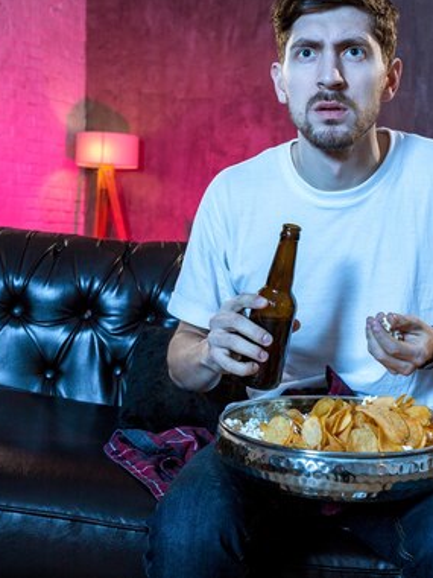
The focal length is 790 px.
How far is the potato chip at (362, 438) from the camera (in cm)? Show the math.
Edges: (348, 438), (378, 439)
Actual size ≈ 3.7 cm
Apparent size = sqrt((378 - 348)^2 + (439 - 438)^2) = 30 px
Distance = focal length * actual size / apparent size = 790 * 3.7 / 30 = 97.4 cm
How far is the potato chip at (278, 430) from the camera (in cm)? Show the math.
Edges: (261, 427), (295, 428)
Actual size ≈ 4.3 cm
Apparent size = sqrt((295 - 261)^2 + (428 - 427)^2) = 34 px
Distance = focal length * actual size / apparent size = 790 * 4.3 / 34 = 99.9 cm
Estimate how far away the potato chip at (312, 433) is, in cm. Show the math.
Edges: (311, 416), (311, 449)
Actual size ≈ 4.1 cm
Apparent size = 449 - 416 = 33 px
Distance = focal length * actual size / apparent size = 790 * 4.1 / 33 = 98.2 cm
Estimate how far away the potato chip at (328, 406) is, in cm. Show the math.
Edges: (309, 415), (343, 400)
Actual size ≈ 4.9 cm
Apparent size = sqrt((343 - 309)^2 + (415 - 400)^2) = 37 px
Distance = focal length * actual size / apparent size = 790 * 4.9 / 37 = 104.6 cm
